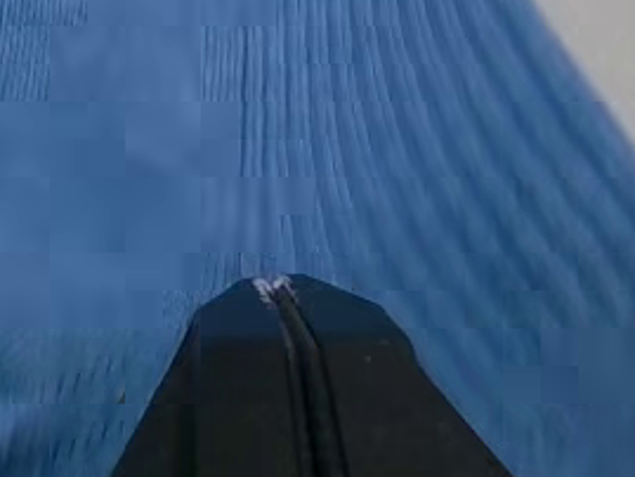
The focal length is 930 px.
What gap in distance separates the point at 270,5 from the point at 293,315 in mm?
51

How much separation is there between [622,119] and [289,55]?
0.04m

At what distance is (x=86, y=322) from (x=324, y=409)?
3.6 cm

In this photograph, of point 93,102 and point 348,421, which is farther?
point 93,102

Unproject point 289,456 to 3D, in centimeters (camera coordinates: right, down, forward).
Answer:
(-0.2, 1.5, 6.5)

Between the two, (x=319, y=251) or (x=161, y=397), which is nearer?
(x=161, y=397)

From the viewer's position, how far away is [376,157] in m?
0.11

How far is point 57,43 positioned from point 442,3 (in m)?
0.05

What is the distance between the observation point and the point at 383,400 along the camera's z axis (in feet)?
0.23

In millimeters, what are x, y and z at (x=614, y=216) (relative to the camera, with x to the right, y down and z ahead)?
(31, -2, 103)

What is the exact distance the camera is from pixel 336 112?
11.3cm

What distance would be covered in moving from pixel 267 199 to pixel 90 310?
0.080ft

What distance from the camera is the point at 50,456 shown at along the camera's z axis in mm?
88

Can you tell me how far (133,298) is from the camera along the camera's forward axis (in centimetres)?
10.0

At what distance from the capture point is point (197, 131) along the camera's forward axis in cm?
11.2

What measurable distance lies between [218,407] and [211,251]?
37 millimetres

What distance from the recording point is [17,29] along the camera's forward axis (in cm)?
12.0

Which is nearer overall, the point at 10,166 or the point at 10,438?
the point at 10,438

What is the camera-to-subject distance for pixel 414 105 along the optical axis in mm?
112

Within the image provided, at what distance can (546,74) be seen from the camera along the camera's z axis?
0.11 m

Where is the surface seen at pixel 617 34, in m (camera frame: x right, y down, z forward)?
(0.037, -0.026, 0.120)
